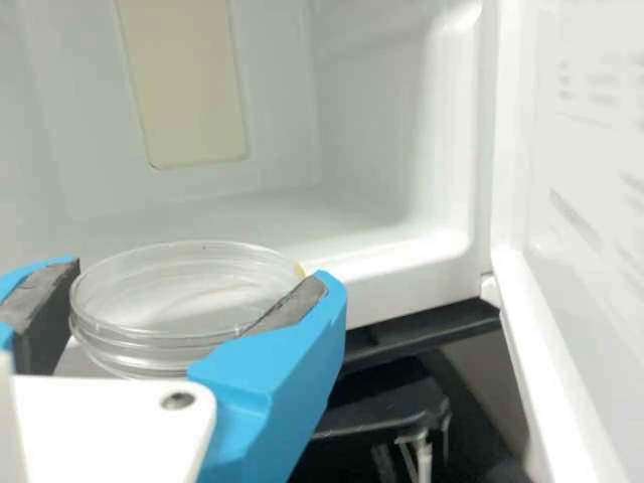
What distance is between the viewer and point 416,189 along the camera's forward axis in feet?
1.093

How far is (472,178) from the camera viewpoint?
27.6cm

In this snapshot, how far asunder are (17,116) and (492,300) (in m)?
0.424

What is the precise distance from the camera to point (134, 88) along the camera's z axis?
447mm

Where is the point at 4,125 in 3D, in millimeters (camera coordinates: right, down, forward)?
(-274, -100, 393)

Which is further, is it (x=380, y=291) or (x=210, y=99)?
(x=210, y=99)

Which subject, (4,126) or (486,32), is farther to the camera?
(4,126)

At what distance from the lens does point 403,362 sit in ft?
0.949

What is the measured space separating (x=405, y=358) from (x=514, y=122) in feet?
0.511

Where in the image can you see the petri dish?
(152,347)

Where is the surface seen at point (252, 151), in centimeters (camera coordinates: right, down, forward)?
(-7.6, -9.7, 49.3)

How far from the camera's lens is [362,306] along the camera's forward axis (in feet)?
0.902

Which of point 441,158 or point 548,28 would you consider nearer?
point 548,28

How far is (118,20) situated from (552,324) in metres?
0.440

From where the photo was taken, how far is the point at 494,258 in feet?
0.900

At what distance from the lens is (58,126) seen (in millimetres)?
440

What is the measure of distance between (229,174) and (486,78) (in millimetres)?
308

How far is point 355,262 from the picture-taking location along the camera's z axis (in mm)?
279
